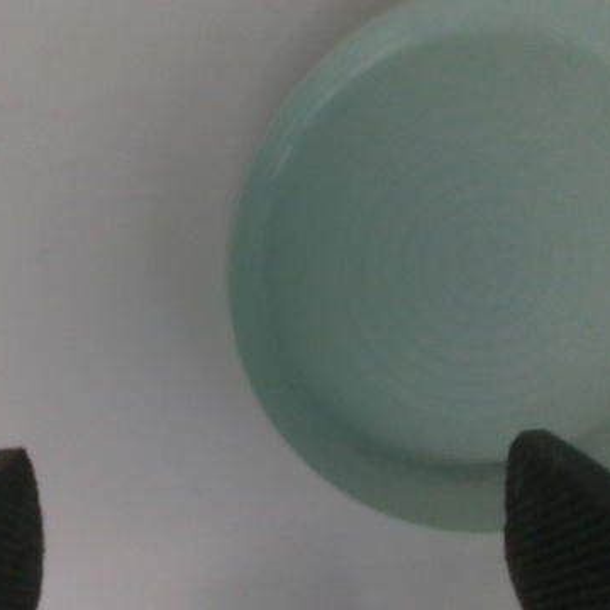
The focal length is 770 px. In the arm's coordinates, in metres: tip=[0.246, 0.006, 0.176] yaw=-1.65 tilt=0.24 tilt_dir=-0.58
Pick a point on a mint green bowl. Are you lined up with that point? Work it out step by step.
Mint green bowl: at (502, 239)
Going straight down, the gripper lands at: (214, 329)
Gap right in the image ≈ 0.101 m
Gap up in the image ≈ 0.028 m
Image right, in the arm's axes = (cos(yaw), sin(yaw)) = (cos(-1.65), sin(-1.65)) = (-0.079, -0.997)
Image up, in the arm's axes = (-sin(yaw), cos(yaw)) = (0.997, -0.079)
Move = gap right · image right + gap up · image up = 0.101 · (-0.079, -0.997) + 0.028 · (0.997, -0.079) = (0.020, -0.103) m
New position = tip + move = (0.246, 0.006) + (0.020, -0.103) = (0.266, -0.097) m
Length of the move = √(0.020² + (-0.103)²) = 0.105 m
Lined up (within 0.02 m)? 0.105 ≥ 0.02, so no
